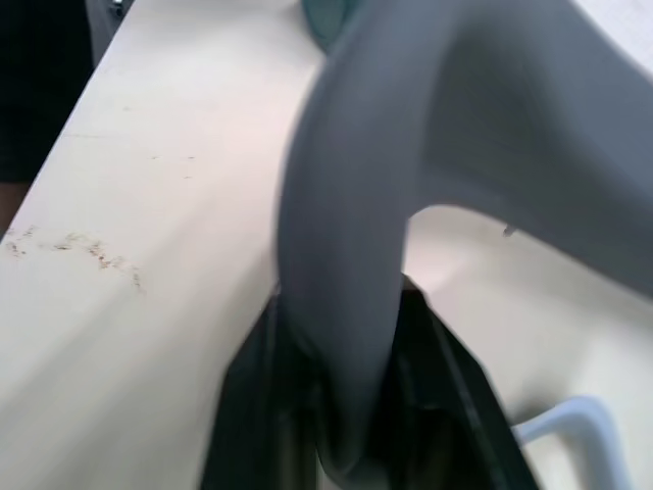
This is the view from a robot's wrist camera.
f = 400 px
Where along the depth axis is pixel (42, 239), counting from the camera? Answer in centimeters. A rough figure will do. 13 centimeters.
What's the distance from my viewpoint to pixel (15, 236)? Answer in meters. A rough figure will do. 0.13 meters.
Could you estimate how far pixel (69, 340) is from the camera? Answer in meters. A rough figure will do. 0.11 meters.
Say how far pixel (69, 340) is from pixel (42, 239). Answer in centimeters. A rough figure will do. 4 centimeters.
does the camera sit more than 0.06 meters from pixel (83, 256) Yes.
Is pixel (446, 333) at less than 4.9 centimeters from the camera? No.
